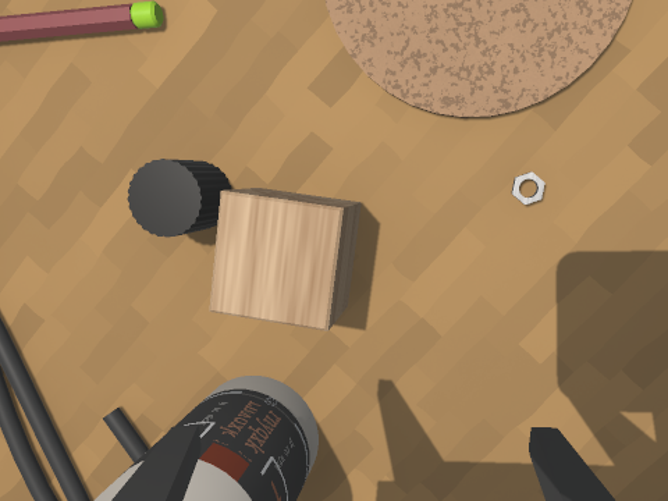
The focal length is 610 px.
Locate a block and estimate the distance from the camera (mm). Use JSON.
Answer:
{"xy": [284, 256], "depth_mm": 185}

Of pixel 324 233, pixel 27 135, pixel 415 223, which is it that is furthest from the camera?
pixel 27 135

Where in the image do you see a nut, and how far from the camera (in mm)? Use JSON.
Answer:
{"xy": [537, 192], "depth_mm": 199}

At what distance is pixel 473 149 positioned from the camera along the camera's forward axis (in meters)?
0.206

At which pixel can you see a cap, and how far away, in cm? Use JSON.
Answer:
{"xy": [177, 196], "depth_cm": 19.9}

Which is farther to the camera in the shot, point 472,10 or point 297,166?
point 297,166

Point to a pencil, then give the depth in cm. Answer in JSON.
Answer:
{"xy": [59, 22], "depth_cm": 22.0}

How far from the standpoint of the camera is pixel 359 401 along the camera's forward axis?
22.6 centimetres

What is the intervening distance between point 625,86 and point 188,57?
0.492 feet

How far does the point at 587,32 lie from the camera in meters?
0.191

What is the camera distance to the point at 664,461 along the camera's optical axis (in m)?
0.207

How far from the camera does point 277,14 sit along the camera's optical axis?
214 mm

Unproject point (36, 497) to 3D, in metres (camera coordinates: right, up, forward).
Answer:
(-0.116, -0.097, 0.248)

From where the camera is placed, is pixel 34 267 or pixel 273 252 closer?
pixel 273 252

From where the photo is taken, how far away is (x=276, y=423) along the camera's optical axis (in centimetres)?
20.2

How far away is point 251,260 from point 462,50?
0.319ft

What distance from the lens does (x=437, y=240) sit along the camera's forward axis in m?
0.213

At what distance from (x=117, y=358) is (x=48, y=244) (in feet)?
0.167

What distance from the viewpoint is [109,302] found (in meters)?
0.240

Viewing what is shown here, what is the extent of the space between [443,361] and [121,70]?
157 millimetres

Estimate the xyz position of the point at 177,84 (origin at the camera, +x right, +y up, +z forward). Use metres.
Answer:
(-0.056, 0.060, 0.224)
